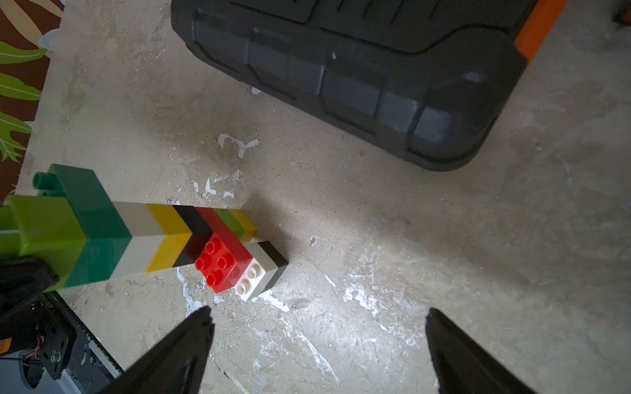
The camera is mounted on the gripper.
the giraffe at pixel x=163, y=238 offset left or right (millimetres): left 96
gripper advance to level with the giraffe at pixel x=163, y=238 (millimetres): 51
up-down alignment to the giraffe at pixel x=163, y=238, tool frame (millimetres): up 3
